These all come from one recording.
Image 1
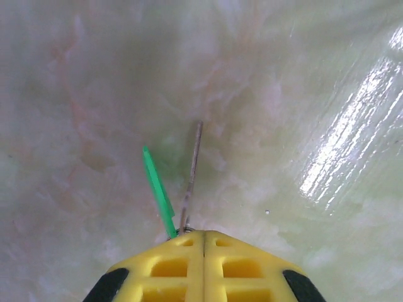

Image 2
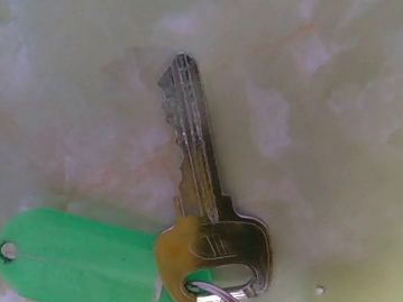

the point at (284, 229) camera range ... 9.0 cm
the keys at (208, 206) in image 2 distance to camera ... 9.1 cm
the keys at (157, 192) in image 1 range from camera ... 12.6 cm
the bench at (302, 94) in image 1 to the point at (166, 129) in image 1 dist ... 6.3 cm
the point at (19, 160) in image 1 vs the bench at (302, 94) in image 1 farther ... The point at (19, 160) in image 1
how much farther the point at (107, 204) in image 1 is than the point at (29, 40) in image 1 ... 2.8 cm
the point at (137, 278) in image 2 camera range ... 9.9 cm
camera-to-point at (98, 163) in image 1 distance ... 13.5 cm
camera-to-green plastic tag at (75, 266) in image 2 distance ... 10.1 cm
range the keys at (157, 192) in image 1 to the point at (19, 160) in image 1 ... 8.9 cm
